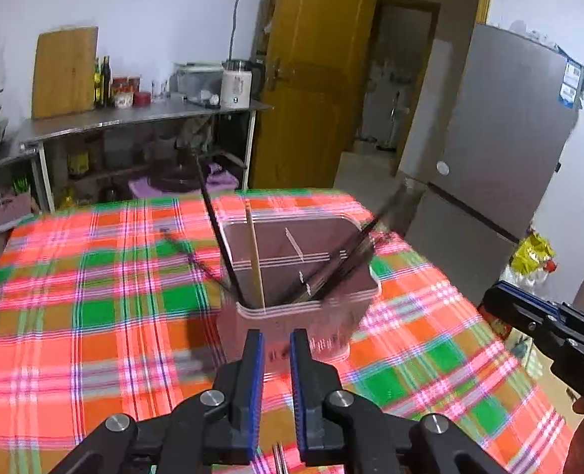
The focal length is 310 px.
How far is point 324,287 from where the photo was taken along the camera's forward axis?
0.860 feet

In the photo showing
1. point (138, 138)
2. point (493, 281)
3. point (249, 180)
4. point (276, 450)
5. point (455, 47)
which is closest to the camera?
point (276, 450)

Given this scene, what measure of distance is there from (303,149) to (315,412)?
6.539 feet

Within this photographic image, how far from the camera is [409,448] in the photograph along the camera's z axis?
2.38 inches

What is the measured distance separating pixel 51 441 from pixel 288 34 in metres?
1.792

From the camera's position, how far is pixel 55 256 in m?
0.382

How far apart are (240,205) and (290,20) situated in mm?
1343

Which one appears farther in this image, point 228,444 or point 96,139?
point 96,139

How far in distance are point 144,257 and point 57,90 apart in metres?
1.301

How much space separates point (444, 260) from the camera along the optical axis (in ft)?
4.134

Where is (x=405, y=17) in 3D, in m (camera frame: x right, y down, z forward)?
(1.283, -2.482, 2.643)

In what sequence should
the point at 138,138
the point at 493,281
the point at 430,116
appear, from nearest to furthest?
the point at 493,281 → the point at 138,138 → the point at 430,116

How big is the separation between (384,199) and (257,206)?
2180 mm

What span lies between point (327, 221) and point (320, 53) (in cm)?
168.5

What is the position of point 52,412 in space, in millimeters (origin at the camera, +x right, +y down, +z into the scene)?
(-238, 171, 199)

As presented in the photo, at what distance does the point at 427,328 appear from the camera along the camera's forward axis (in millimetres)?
401

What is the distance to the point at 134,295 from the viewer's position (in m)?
0.350

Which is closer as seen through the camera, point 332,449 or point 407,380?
point 332,449

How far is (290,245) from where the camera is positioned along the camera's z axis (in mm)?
318

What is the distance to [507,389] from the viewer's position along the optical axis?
32.0 centimetres

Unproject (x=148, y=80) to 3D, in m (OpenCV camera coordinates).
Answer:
(-0.751, -0.851, 1.362)

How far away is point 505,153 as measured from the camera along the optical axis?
0.956 meters

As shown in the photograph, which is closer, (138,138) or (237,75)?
(237,75)
